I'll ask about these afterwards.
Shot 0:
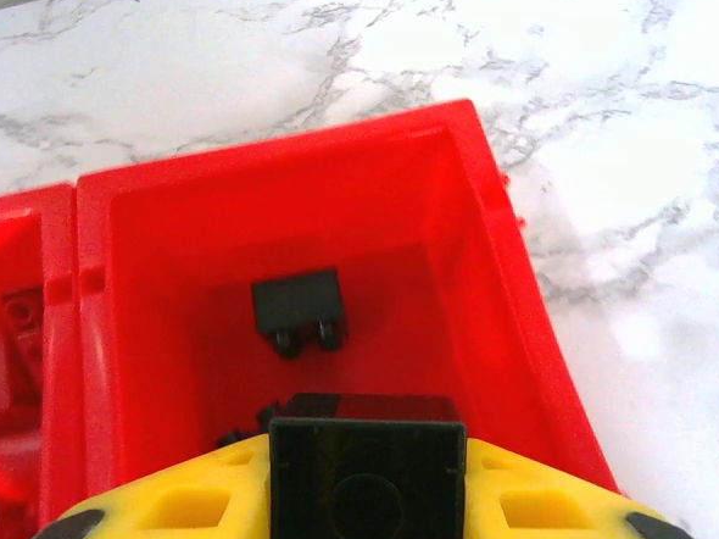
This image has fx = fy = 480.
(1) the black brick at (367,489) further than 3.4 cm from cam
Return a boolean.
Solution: true
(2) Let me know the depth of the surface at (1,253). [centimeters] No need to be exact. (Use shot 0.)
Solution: around 15 cm
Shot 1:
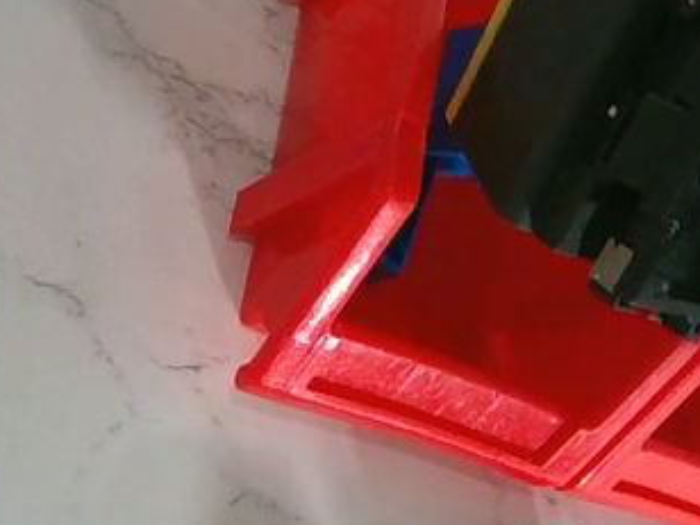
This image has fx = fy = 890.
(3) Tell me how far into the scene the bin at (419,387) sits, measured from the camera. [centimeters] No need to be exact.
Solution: around 25 cm
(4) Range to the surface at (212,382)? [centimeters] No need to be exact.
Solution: around 25 cm
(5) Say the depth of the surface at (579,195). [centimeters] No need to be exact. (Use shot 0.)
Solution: around 22 cm
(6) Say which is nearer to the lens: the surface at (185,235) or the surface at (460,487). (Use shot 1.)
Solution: the surface at (185,235)
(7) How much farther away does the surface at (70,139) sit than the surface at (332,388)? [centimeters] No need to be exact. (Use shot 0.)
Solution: around 5 cm
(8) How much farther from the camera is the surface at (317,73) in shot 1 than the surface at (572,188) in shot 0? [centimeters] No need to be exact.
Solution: 5 cm
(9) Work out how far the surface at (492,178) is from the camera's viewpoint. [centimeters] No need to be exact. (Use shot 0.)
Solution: around 14 cm
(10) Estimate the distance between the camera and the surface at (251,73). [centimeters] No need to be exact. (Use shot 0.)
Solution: around 25 cm
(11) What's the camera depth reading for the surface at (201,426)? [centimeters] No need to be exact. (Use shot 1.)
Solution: around 25 cm
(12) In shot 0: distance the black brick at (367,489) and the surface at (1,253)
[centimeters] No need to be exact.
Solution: around 14 cm
